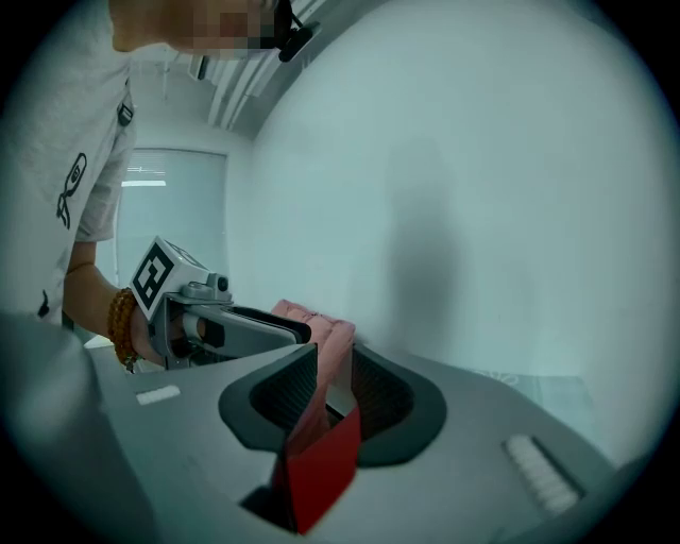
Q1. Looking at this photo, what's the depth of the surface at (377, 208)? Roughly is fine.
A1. The depth is 57 centimetres.

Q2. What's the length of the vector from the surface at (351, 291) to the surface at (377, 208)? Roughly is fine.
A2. The distance is about 36 centimetres.

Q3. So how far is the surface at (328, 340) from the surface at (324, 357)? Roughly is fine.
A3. Around 7 centimetres.

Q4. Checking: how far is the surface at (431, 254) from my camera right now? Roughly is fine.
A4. The camera is 45 centimetres from the surface at (431, 254).

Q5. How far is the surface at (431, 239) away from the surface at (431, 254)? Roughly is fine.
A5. About 5 centimetres.

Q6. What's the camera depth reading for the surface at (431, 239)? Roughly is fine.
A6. Somewhere near 45 centimetres.

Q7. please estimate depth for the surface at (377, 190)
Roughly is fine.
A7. It's roughly 56 centimetres from the lens.

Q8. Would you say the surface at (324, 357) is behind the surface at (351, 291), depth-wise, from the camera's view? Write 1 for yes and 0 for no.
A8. 0

